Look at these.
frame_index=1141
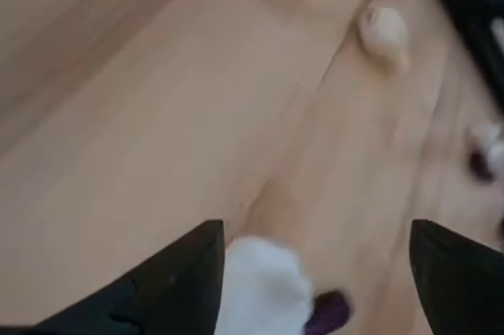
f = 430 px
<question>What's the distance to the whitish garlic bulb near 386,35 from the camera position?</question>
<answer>35.8 cm</answer>
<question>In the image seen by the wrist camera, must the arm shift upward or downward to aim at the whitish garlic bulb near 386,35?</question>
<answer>up</answer>
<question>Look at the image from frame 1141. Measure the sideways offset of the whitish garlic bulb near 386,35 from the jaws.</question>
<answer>right 7.5 cm</answer>
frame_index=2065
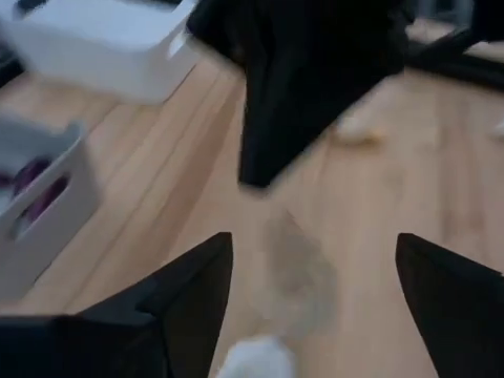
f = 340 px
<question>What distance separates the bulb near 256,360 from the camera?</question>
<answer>22.0 cm</answer>
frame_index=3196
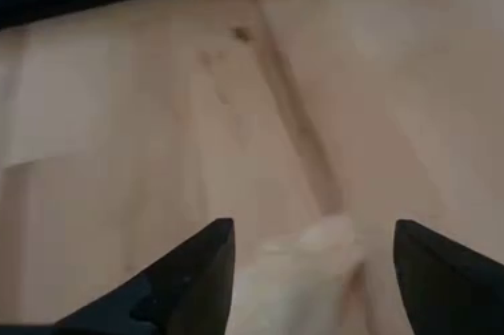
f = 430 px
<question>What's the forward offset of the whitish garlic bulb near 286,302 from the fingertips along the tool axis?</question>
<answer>3.2 cm</answer>
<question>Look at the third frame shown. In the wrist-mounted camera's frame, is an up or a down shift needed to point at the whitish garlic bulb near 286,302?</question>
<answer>down</answer>
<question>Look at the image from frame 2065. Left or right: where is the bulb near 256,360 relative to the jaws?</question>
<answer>left</answer>
